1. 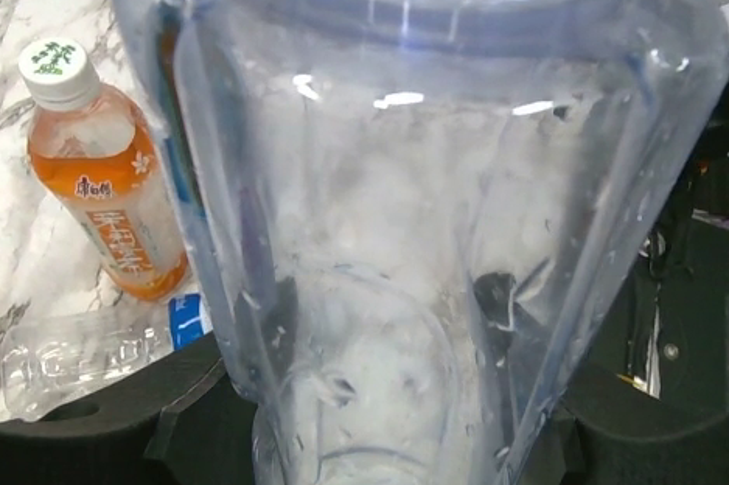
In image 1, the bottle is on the left.
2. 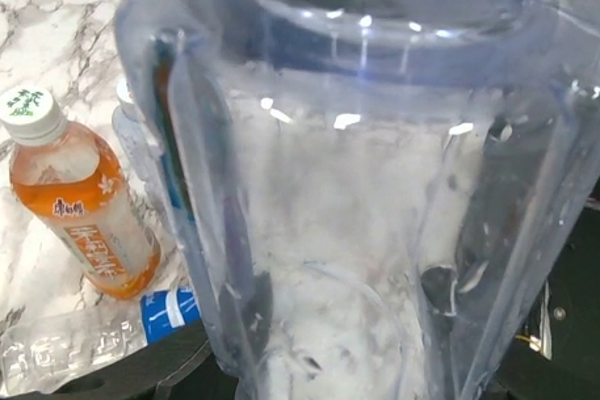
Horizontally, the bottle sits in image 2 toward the left.
